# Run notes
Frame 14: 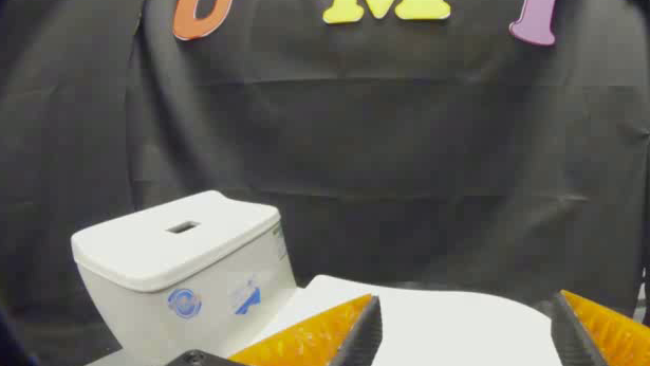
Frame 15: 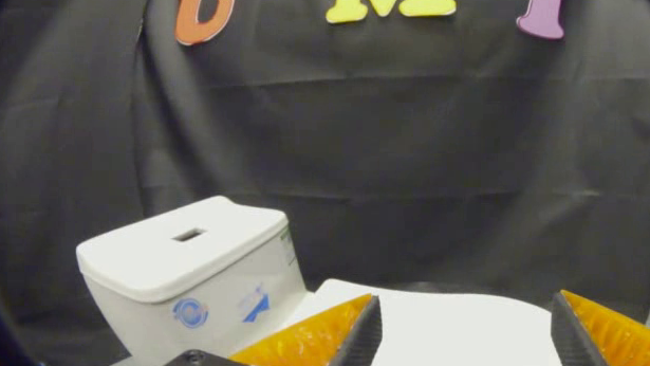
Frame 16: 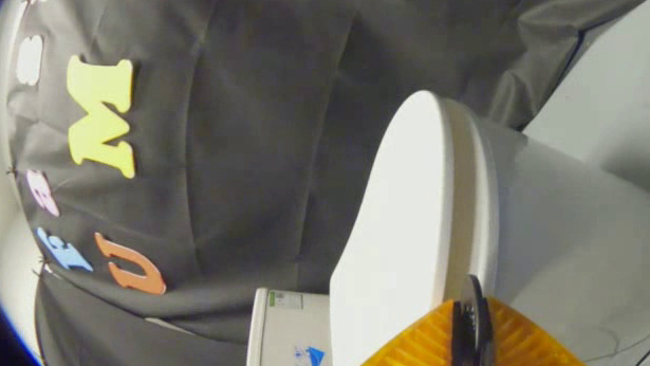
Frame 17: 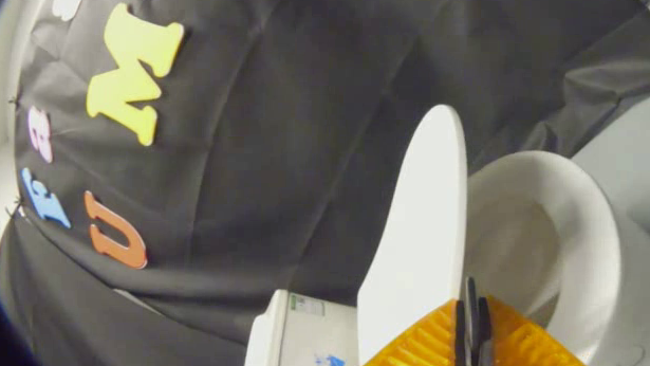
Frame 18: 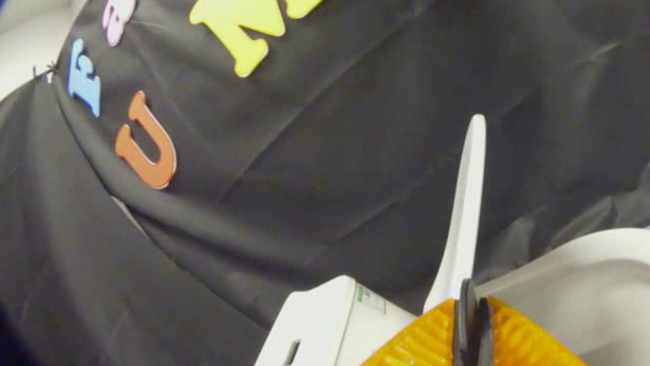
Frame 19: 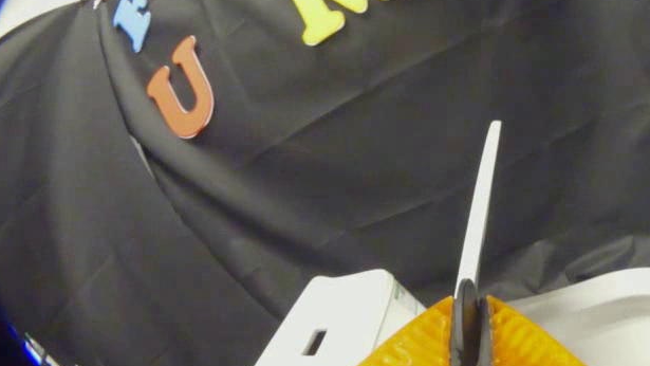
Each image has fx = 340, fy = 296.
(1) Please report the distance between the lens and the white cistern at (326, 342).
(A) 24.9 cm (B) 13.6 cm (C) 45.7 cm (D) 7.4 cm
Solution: (C)
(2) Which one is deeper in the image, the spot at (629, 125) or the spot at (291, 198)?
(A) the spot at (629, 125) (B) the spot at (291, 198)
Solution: (B)
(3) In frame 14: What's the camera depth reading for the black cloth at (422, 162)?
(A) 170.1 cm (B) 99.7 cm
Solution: (B)
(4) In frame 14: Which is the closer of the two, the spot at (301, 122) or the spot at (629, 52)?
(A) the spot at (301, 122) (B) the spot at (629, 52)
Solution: (B)
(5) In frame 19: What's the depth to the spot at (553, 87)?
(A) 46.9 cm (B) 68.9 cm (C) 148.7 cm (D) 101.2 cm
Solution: (B)
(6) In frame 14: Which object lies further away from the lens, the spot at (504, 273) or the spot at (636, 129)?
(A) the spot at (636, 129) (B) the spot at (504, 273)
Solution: (B)
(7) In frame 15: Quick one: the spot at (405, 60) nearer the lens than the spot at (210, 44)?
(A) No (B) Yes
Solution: (B)
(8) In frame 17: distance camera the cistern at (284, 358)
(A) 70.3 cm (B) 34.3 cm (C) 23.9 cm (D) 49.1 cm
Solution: (D)
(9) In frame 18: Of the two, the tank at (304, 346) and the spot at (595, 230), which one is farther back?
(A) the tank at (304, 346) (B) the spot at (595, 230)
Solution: (B)
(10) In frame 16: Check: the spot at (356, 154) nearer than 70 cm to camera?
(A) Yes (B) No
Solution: (B)
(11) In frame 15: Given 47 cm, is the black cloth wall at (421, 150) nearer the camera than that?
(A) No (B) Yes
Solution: (A)
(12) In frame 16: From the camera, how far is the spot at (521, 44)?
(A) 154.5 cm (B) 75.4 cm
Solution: (B)
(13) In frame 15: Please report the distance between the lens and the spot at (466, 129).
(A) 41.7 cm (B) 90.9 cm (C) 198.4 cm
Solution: (B)
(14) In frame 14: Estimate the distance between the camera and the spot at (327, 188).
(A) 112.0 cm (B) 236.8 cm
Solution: (A)
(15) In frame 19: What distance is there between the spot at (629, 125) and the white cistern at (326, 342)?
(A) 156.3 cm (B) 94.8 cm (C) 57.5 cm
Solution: (B)
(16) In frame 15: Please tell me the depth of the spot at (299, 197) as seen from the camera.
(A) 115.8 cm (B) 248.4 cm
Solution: (A)
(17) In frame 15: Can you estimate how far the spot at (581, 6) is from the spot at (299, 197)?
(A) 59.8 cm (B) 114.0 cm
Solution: (B)
